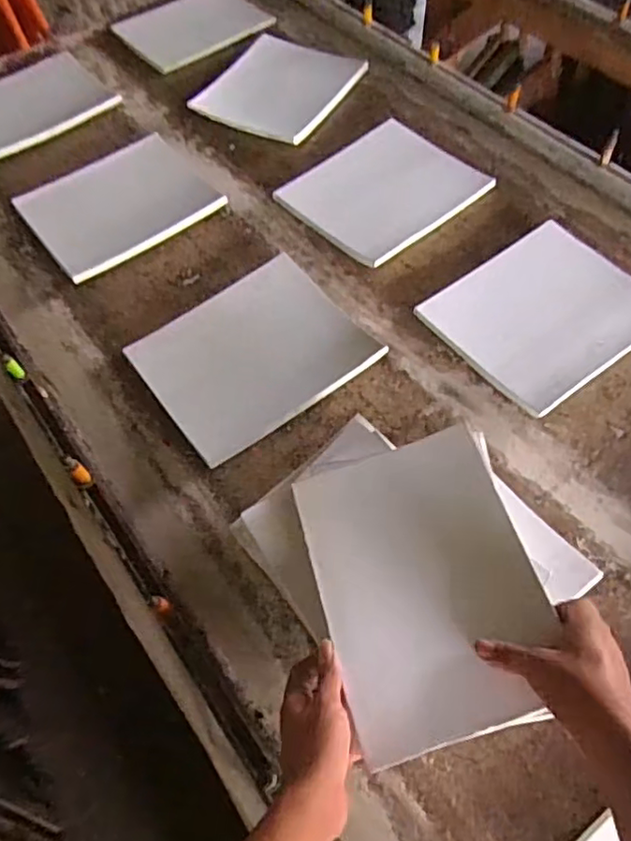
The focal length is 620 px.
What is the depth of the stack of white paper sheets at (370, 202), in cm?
98.4
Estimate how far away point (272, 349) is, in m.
0.812
